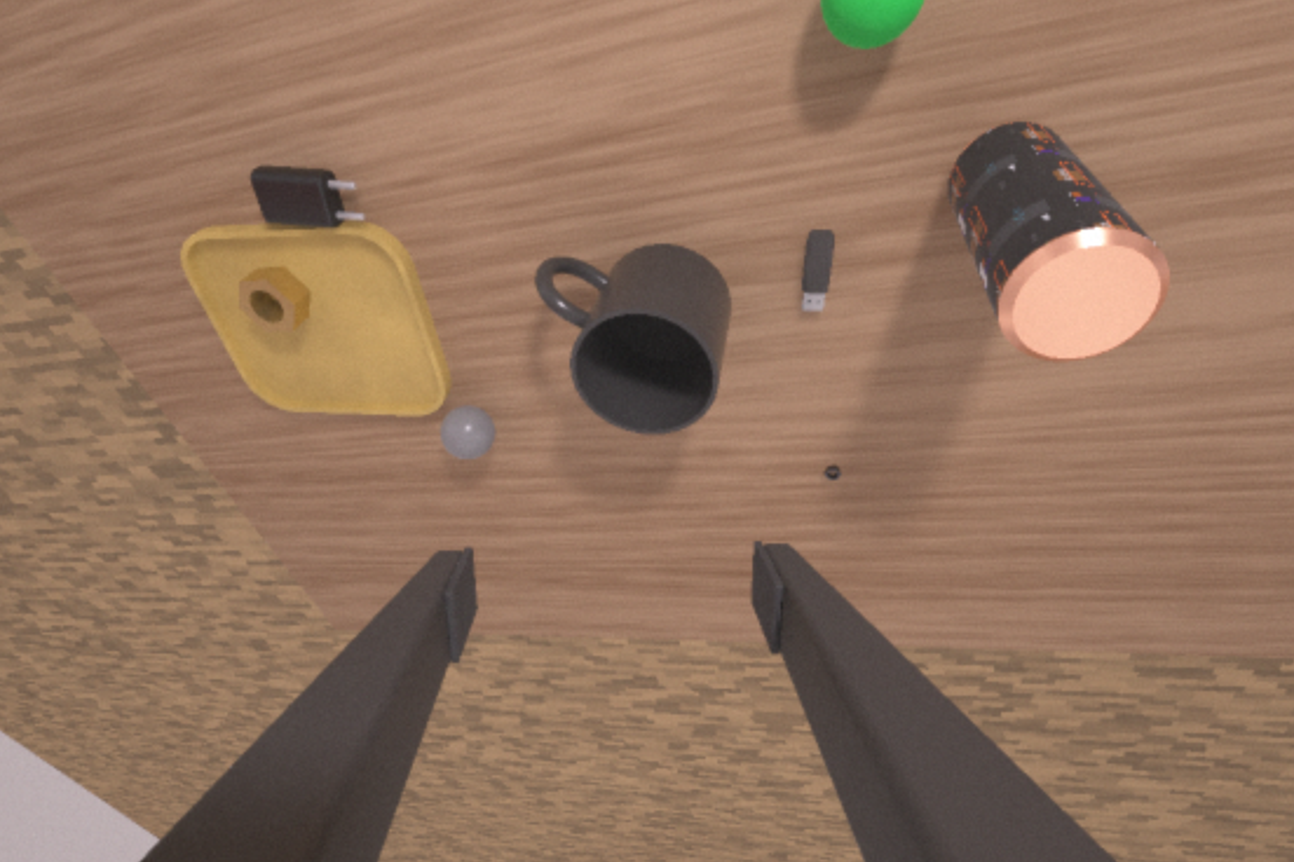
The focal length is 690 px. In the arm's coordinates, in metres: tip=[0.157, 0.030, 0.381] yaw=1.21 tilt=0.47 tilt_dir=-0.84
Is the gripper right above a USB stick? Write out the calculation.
USB stick: at (816, 268)
Spot straight below the gripper: (730, 151)
Gap right in the picture: about 0.055 m
Gap up in the picture: about -0.057 m
Picture right, in the arm's axes = (cos(yaw), sin(yaw)) = (cos(1.21), sin(1.21)) = (0.353, 0.936)
Picture up, in the arm's axes = (-sin(yaw), cos(yaw)) = (-0.936, 0.353)
Move = gap right * picture right + gap up * picture up = 0.055 * (0.353, 0.936) + (-0.057) * (-0.936, 0.353) = (0.073, 0.031) m
Goal = tip + move = (0.157, 0.030) + (0.073, 0.031) = (0.230, 0.061) m
Length of the move = sqrt(0.073^2 + 0.031^2) = 0.079 m
Lined up (within 0.02 m)? 0.079 >= 0.02, so no
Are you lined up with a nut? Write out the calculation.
Nut: at (268, 305)
Spot straight below the gripper: (730, 151)
Gap right in the picture: about -0.309 m
Gap up in the picture: about -0.121 m
Picture right, in the arm's axes = (cos(yaw), sin(yaw)) = (cos(1.21), sin(1.21)) = (0.353, 0.936)
Picture up, in the arm's axes = (-sin(yaw), cos(yaw)) = (-0.936, 0.353)
Move = gap right * picture right + gap up * picture up = -0.309 * (0.353, 0.936) + (-0.121) * (-0.936, 0.353) = (0.004, -0.332) m
Goal = tip + move = (0.157, 0.030) + (0.004, -0.332) = (0.161, -0.302) m
Length of the move = sqrt(0.004^2 + (-0.332)^2) = 0.332 m
Lined up (within 0.02 m)? 0.332 >= 0.02, so no
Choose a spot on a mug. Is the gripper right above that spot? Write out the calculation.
Mug: at (645, 352)
Spot straight below the gripper: (730, 151)
Gap right in the picture: about -0.042 m
Gap up in the picture: about -0.129 m
Picture right, in the arm's axes = (cos(yaw), sin(yaw)) = (cos(1.21), sin(1.21)) = (0.353, 0.936)
Picture up, in the arm's axes = (-sin(yaw), cos(yaw)) = (-0.936, 0.353)
Move = gap right * picture right + gap up * picture up = -0.042 * (0.353, 0.936) + (-0.129) * (-0.936, 0.353) = (0.106, -0.085) m
Goal = tip + move = (0.157, 0.030) + (0.106, -0.085) = (0.263, -0.055) m
Length of the move = sqrt(0.106^2 + (-0.085)^2) = 0.136 m
Lined up (within 0.02 m)? 0.136 >= 0.02, so no
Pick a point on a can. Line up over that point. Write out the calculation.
Can: at (1053, 244)
Spot straight below the gripper: (730, 151)
Gap right in the picture: about 0.120 m
Gap up in the picture: about 0.016 m, ignoring height (the point only appears below the landing spot because of the viewpoint)
Picture right, in the arm's axes = (cos(yaw), sin(yaw)) = (cos(1.21), sin(1.21)) = (0.353, 0.936)
Picture up, in the arm's axes = (-sin(yaw), cos(yaw)) = (-0.936, 0.353)
Move = gap right * picture right + gap up * picture up = 0.120 * (0.353, 0.936) + 0.016 * (-0.936, 0.353) = (0.027, 0.118) m
Goal = tip + move = (0.157, 0.030) + (0.027, 0.118) = (0.184, 0.148) m
Length of the move = sqrt(0.027^2 + 0.118^2) = 0.121 m
Already lined up (within 0.02 m)? 0.121 >= 0.02, so no
